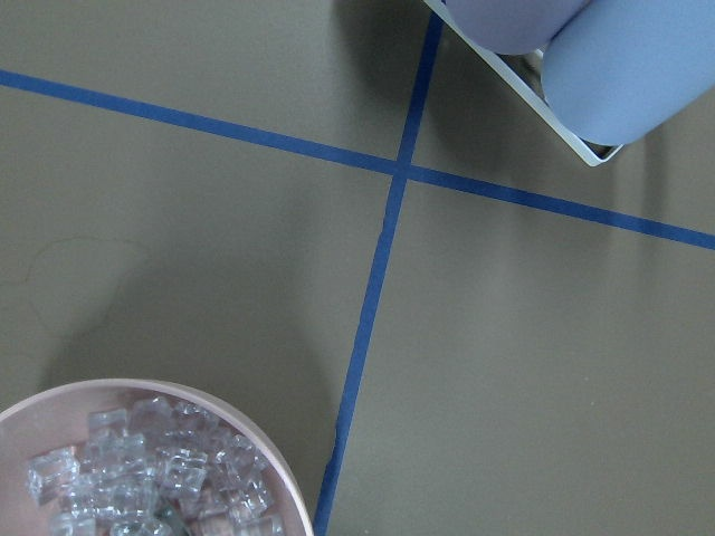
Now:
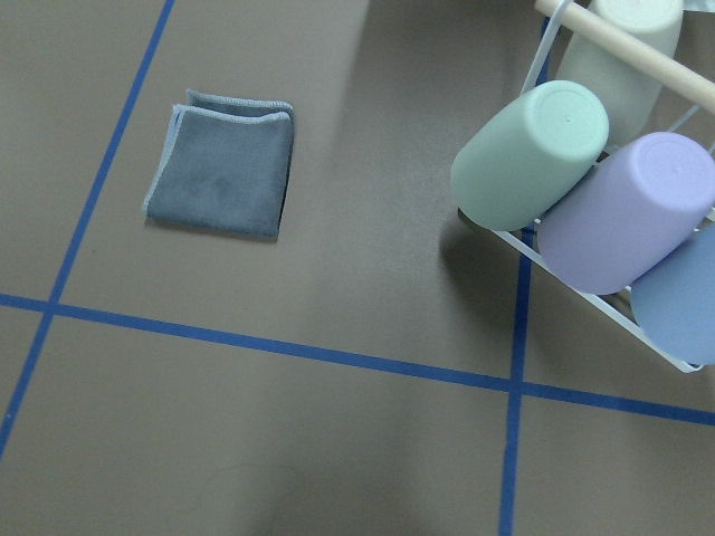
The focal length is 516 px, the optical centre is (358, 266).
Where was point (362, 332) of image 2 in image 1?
[230, 94]
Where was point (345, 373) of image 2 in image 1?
[207, 141]
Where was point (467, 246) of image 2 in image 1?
out of view
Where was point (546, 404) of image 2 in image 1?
[433, 191]
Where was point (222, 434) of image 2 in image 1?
[60, 202]
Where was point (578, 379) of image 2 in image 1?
[473, 166]
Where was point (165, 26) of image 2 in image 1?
out of view
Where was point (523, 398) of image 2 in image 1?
[408, 182]
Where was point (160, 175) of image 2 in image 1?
out of view
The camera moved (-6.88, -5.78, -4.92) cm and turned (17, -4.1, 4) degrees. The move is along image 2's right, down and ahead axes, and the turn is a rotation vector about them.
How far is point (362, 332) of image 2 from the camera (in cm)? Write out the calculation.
Match in image 1: (230, 94)
Lens distortion: small
Corrected for the turn = (230, 94) rotated by (-17, 4.1, -4) degrees = (268, 262)
Parallax in x = 268 - 362 = -94 px
Pixels from centre = 268 - 358 = -90 px
Depth = (focal length × move right - pixels from centre × move ahead) / parallax = (516 × (-6.88) - (-90) × (-4.92)) / (-94) = (-3550.08 - 442.8) / (-94) = -3992.88 / (-94) = 42.5 cm
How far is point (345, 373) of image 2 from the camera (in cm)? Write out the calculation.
Match in image 1: (207, 141)
Lens distortion: small
Corrected for the turn = (207, 141) rotated by (-17, 4.1, -4) degrees = (247, 306)
Parallax in x = 247 - 345 = -98 px
Pixels from centre = 247 - 358 = -111 px
Depth = (focal length × move right - pixels from centre × move ahead) / parallax = (516 × (-6.88) - (-111) × (-4.92)) / (-98) = (-3550.08 - 546.12) / (-98) = -4096.2 / (-98) = 41.8 cm
